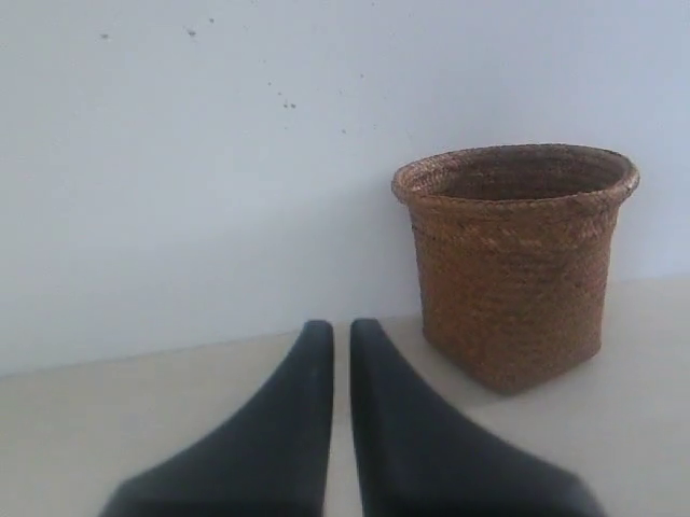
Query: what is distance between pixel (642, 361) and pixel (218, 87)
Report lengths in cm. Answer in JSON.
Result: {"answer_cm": 59.9}
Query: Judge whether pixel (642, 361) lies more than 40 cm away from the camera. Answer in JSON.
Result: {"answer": true}
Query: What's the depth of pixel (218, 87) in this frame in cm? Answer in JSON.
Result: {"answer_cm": 64.1}
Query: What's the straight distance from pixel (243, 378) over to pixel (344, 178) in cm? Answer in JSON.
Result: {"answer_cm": 28.6}
